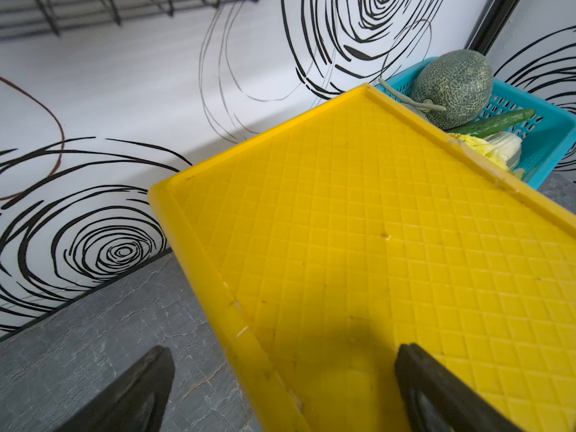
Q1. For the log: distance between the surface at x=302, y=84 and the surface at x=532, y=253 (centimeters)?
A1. 32 centimeters

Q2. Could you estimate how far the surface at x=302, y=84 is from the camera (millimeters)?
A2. 350 millimeters

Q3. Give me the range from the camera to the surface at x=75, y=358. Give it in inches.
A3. 11 inches

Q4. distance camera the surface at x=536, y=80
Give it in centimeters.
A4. 49 centimeters

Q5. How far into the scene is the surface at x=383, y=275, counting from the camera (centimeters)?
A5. 12 centimeters

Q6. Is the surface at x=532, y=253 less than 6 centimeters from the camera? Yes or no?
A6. No

